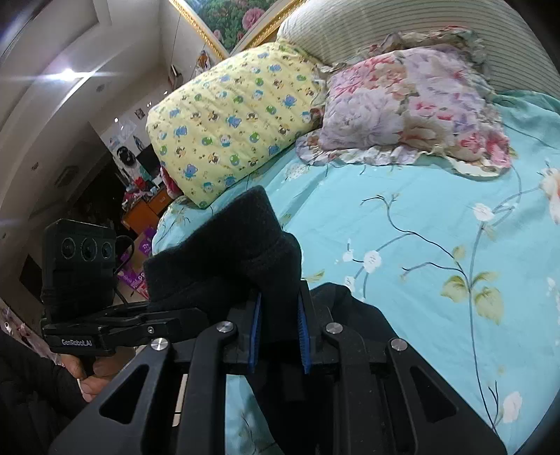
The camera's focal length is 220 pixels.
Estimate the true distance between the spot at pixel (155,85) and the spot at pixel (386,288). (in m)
3.23 m.

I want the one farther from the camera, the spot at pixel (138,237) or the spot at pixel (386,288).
The spot at pixel (138,237).

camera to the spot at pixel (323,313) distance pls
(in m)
0.09 m.

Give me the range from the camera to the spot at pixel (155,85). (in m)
2.02 m.

